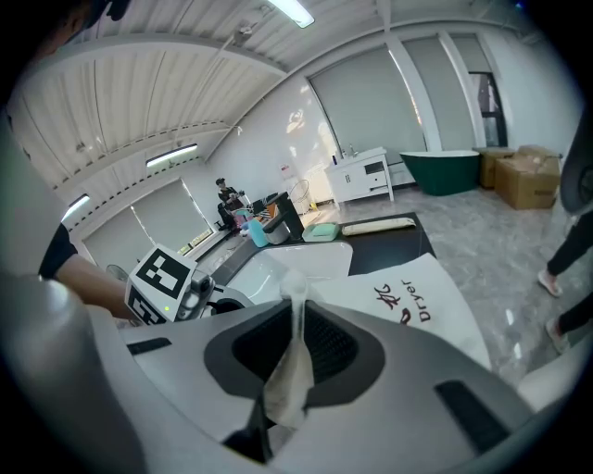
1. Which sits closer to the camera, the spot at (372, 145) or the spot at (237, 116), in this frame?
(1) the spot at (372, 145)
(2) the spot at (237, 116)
(1)
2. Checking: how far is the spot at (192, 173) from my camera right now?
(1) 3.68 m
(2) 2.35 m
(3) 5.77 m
(1)
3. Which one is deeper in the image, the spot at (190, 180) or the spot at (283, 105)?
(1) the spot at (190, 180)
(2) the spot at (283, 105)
(1)
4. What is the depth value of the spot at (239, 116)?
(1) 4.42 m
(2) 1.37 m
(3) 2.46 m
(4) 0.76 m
(3)
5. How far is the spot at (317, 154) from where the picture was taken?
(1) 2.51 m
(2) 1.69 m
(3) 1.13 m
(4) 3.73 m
(1)
